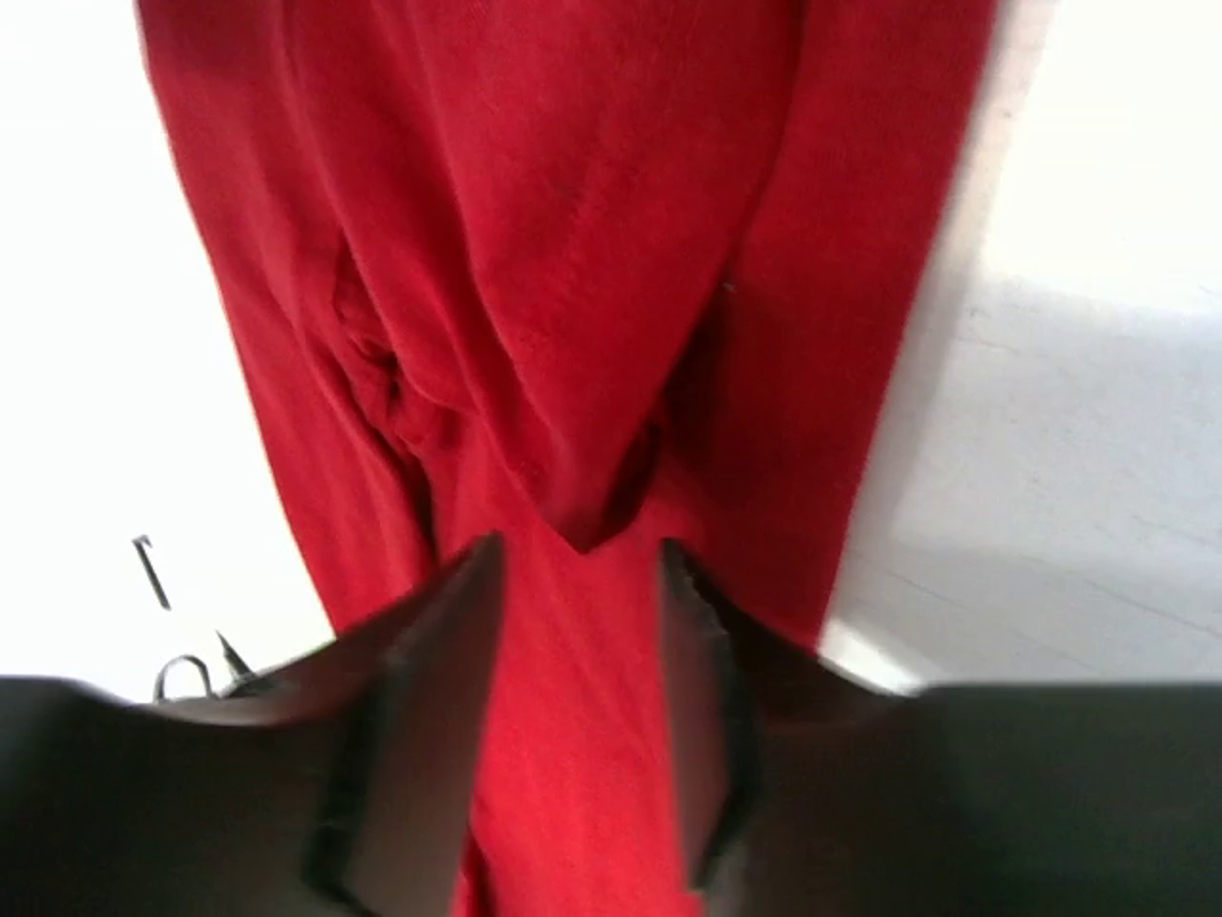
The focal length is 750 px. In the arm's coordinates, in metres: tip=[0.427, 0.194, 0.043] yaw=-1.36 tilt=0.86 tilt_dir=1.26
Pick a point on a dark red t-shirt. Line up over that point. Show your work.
Dark red t-shirt: at (575, 249)
Spot straight below the gripper: (580, 553)
Gap right in the picture ≈ 0.005 m
Gap up in the picture ≈ 0.061 m
Picture right, in the arm's axes = (cos(yaw), sin(yaw)) = (cos(-1.36), sin(-1.36)) = (0.209, -0.978)
Picture up, in the arm's axes = (-sin(yaw), cos(yaw)) = (0.978, 0.209)
Move = gap right * picture right + gap up * picture up = 0.005 * (0.209, -0.978) + 0.061 * (0.978, 0.209) = (0.061, 0.008) m
New position = tip + move = (0.427, 0.194) + (0.061, 0.008) = (0.488, 0.202) m
Distance to move = sqrt(0.061^2 + 0.008^2) = 0.062 m
Lined up before moving (within 0.02 m)? 0.062 >= 0.02, so no
